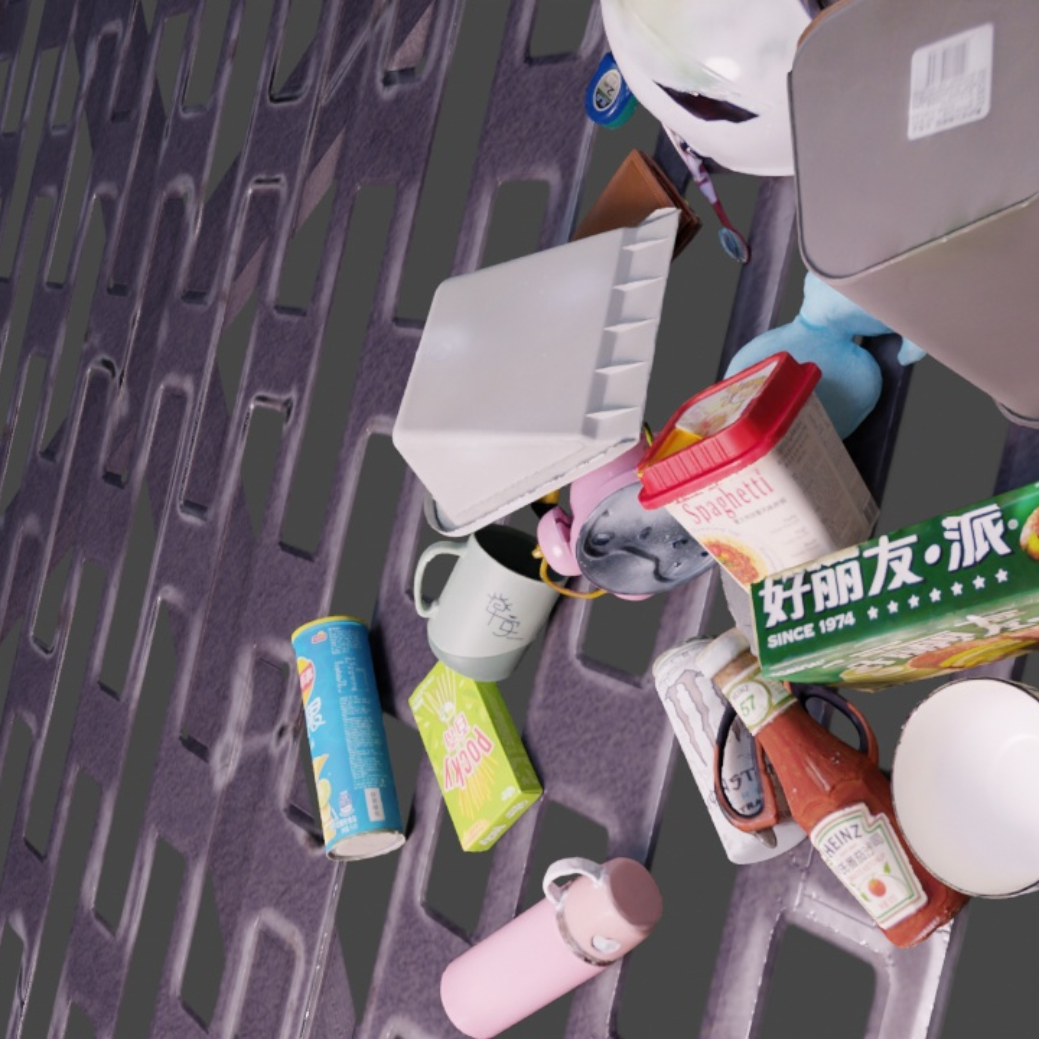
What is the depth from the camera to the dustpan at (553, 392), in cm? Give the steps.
Edges: (678, 213), (440, 529)
True span across the view ≈ 30.5 cm
Apparent span = √((678 - 440)² + (529 - 213)²) = 396 px
Focal length ≈ 1320 px
Depth = focal length × true span / apparent span = 1320 × 30.5 / 396 = 101.7 cm
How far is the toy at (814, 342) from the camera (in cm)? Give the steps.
Edges: (754, 338), (867, 417)
True span across the view ≈ 9.2 cm
Apparent span = √((867 - 754)² + (417 - 338)²) = 138 px
Depth = focal length × true span / apparent span = 1320 × 9.2 / 138 = 88.0 cm
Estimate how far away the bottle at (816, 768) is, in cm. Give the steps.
Edges: (731, 629), (928, 937)
True span across the view ≈ 21.5 cm
Apparent span = √((928 - 731)² + (937 - 629)²) = 366 px
Depth = focal length × true span / apparent span = 1320 × 21.5 / 366 = 77.5 cm
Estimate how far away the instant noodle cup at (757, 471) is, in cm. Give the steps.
Edges: (640, 503), (832, 422)
True span across the view ≈ 13.1 cm
Apparent span = √((832 - 640)² + (503 - 422)²) = 208 px
Depth = focal length × true span / apparent span = 1320 × 13.1 / 208 = 83.1 cm
